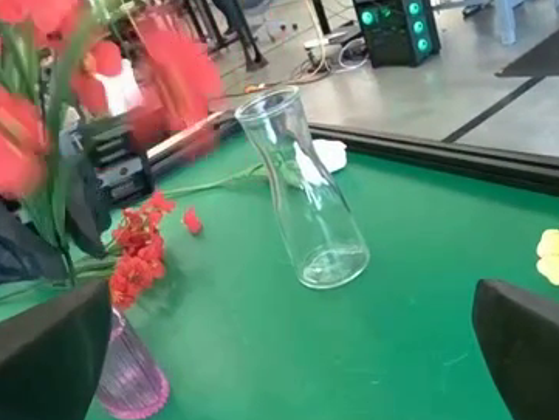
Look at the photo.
Query: how far away is the small red sprig at [141, 247] from the camera in this shot
(Unit: cm)
If something is missing from the image, reply unknown.
Result: 47.3 centimetres
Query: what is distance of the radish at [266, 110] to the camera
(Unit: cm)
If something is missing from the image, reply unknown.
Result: unknown
Query: Range to the spot at [538, 90] in cm?
Result: 237.3 centimetres
